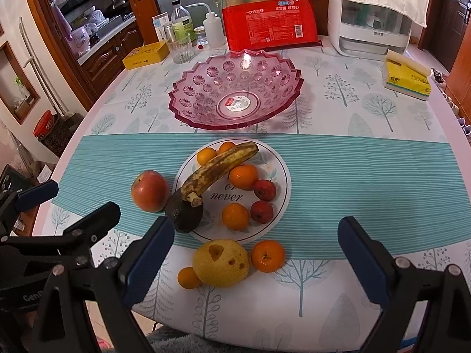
The camera sees the larger orange near (x=242, y=176) at a depth of 31.7 centimeters.
Measured from the camera, the white appliance near (x=373, y=6) is 40.3 centimeters away.
From the viewpoint of this photo, the brown-spotted banana is 31.4 centimeters away.
The camera is separated from the white plate by 36.3 centimeters.
Width-wise, the larger orange near (x=242, y=176) comes in at 4.5 centimeters.
